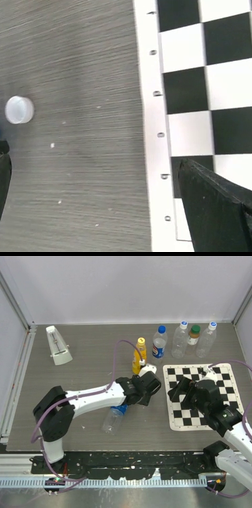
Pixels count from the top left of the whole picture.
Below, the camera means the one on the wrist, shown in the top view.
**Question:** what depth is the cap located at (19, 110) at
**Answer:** I'd estimate 32.8 cm.

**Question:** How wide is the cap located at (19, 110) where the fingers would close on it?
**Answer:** About 3.3 cm across.

